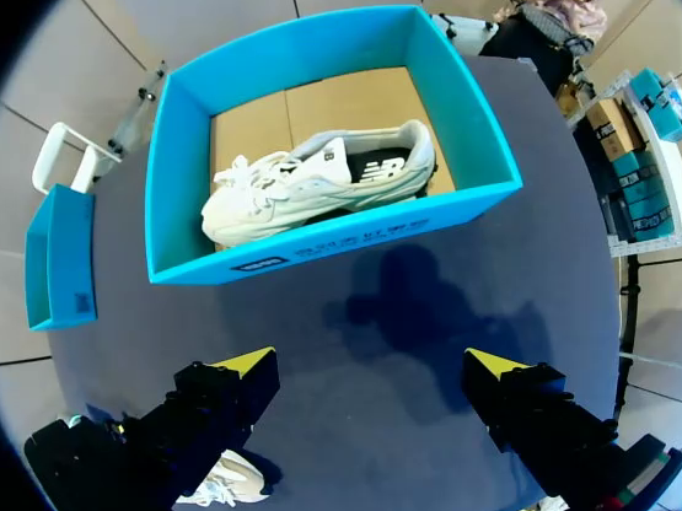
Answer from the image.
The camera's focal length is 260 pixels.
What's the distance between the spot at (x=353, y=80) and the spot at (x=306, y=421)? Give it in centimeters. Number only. 53.4
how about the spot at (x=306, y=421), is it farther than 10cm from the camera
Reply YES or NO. YES.
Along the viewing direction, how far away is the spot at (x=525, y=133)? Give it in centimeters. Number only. 32.7
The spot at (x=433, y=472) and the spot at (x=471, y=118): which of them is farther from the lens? spot at (x=433, y=472)
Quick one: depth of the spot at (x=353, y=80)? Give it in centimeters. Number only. 35.7
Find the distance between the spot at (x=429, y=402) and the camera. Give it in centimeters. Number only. 30.2
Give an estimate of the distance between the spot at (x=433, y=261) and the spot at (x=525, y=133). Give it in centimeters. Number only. 29.4
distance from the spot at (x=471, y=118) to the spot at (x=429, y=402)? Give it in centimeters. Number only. 36.5
